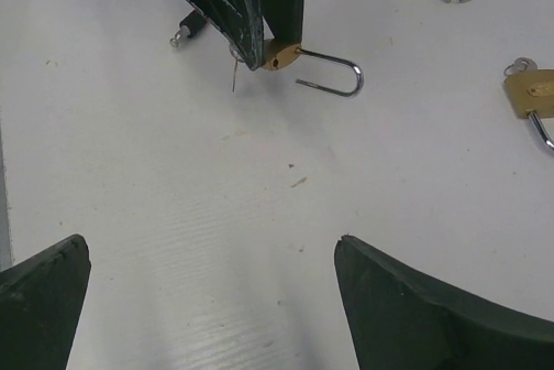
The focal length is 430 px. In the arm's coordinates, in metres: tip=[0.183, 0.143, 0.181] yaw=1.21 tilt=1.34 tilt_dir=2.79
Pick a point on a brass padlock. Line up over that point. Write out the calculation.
Brass padlock: at (536, 93)
Where the gripper would land: (226, 327)
Offset right in the picture ≈ 0.262 m
Offset up in the picture ≈ 0.184 m
Picture right, in the arm's axes = (cos(yaw), sin(yaw)) = (cos(1.21), sin(1.21)) = (0.353, 0.936)
Picture up, in the arm's axes = (-sin(yaw), cos(yaw)) = (-0.936, 0.353)
Move = offset right * picture right + offset up * picture up = 0.262 * (0.353, 0.936) + 0.184 * (-0.936, 0.353) = (-0.080, 0.310) m
Target = tip + move = (0.183, 0.143) + (-0.080, 0.310) = (0.103, 0.453) m
Length of the move = sqrt((-0.080)^2 + 0.310^2) = 0.320 m
Lined up before the move (within 0.02 m)? 0.320 >= 0.02, so no
